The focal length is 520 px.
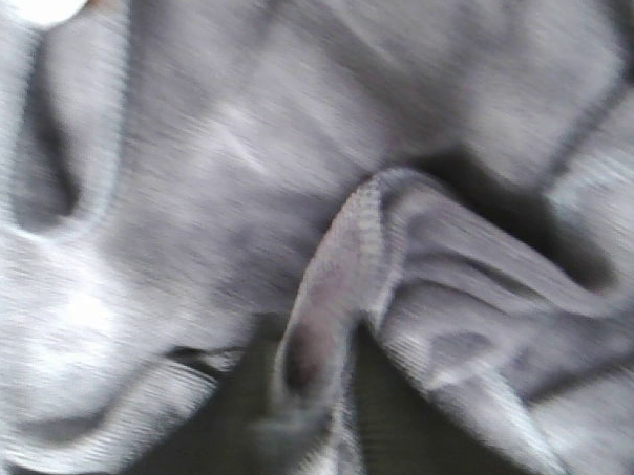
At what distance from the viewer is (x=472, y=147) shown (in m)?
0.14

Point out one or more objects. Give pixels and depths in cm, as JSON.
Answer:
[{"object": "towel", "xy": [237, 142], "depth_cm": 15.1}]

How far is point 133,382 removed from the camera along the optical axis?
0.17 metres

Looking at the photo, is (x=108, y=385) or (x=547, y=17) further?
(x=108, y=385)

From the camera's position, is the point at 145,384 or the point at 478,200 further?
the point at 145,384

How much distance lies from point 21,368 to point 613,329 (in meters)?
0.18

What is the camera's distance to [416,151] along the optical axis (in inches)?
5.75

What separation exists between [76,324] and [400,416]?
0.13 meters

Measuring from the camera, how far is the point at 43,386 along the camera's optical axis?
6.63 inches

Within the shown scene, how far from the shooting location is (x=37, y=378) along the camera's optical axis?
16.8 cm

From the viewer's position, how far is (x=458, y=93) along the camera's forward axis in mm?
137

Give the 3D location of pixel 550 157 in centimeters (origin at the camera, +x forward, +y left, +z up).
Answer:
(13.2, -5.9, 2.0)

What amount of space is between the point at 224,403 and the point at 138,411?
0.334 feet

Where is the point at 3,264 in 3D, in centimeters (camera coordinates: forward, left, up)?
(16.8, 10.2, -0.9)

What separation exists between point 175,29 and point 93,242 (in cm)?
7.5

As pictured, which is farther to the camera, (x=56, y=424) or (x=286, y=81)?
(x=56, y=424)

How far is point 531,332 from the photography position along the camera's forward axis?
0.505 feet

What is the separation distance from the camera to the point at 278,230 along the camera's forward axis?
6.29 inches
